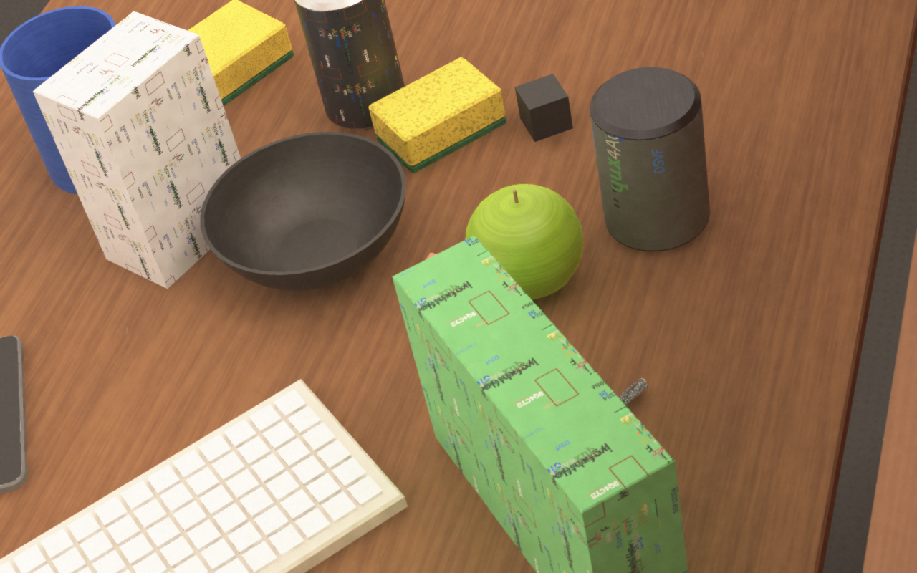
The camera is separated from the point at 616,377 by 106.9 centimeters.
Looking through the camera, the bowl at pixel 305,210 is about 122.7 centimeters away.
The camera sees the cube at pixel 544,107 at a depth of 123.0 centimeters.
Measured in 3D, the distance from the box at pixel 142,142 to the point at 125,521 is 26.4 centimeters.
From where the picture was taken, the box at pixel 142,142 is about 112.7 centimeters away.
Looking at the point at 271,433 and the sponge at pixel 438,114, the one further back is the sponge at pixel 438,114.
